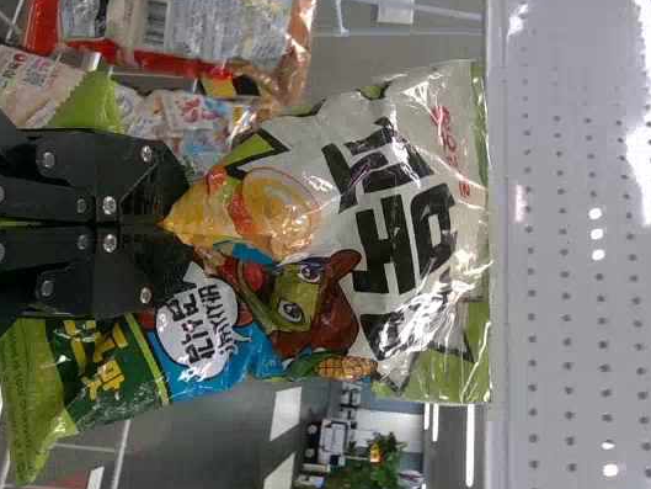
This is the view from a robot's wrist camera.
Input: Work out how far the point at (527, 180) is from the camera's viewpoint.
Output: Approximately 36.3 cm
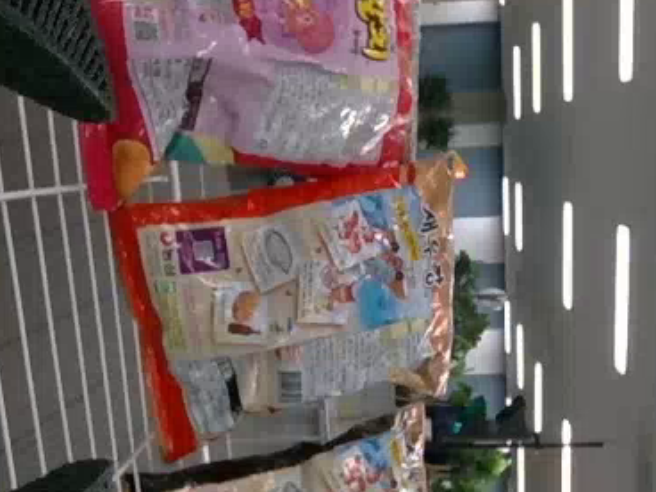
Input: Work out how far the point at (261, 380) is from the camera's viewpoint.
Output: Approximately 44.4 cm
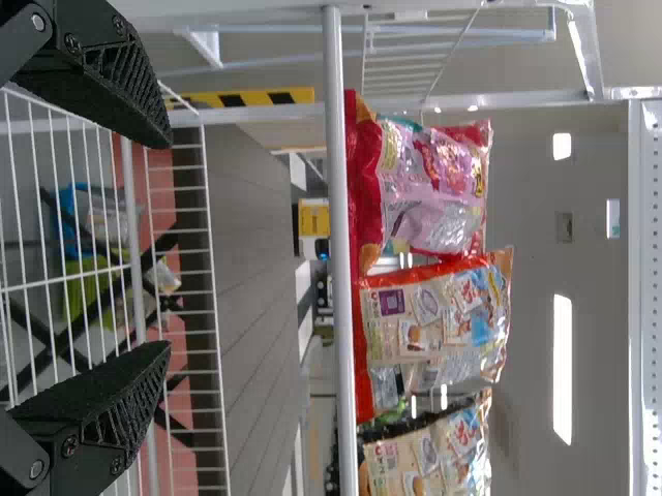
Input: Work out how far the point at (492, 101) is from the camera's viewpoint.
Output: Approximately 48.4 cm
